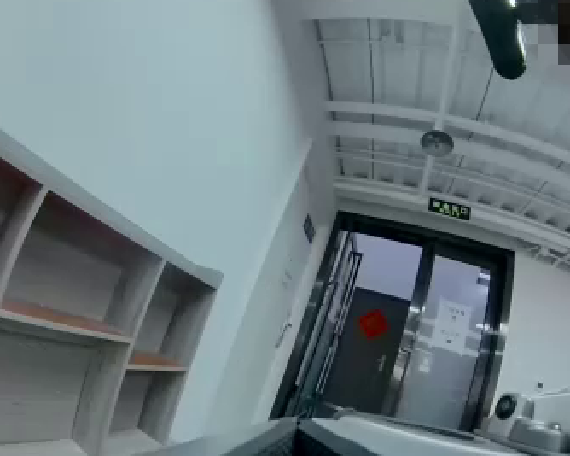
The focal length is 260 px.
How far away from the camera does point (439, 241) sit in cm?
250.6

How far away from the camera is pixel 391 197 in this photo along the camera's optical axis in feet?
7.765

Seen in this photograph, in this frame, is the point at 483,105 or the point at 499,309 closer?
the point at 483,105

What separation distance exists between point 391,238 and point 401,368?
135.5cm

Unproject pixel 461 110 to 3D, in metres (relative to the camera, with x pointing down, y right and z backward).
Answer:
(-0.888, 1.194, -1.597)

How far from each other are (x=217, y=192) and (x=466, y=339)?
2.515 meters

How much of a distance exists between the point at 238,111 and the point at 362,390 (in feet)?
8.251

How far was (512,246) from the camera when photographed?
212.7cm

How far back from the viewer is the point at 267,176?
1.297 m

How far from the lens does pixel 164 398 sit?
0.667m

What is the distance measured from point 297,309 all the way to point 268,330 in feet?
1.972

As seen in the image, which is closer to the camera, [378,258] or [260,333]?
[260,333]

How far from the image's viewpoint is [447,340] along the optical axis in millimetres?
2031

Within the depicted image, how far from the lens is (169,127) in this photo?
2.377 ft

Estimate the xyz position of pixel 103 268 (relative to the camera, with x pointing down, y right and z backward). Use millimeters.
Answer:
(80, -458, -573)

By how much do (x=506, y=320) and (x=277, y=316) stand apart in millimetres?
2163

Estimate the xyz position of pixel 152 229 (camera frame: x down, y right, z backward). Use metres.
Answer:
(-0.008, -0.381, -0.715)

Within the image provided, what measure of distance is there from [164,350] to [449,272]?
264.3cm

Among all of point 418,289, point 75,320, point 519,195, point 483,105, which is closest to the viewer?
point 75,320

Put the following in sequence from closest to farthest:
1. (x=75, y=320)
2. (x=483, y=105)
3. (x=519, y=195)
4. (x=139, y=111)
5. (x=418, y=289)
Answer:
1. (x=75, y=320)
2. (x=139, y=111)
3. (x=483, y=105)
4. (x=519, y=195)
5. (x=418, y=289)

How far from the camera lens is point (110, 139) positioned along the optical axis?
561 millimetres

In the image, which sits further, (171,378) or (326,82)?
(326,82)

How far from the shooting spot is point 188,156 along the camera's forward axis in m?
0.812
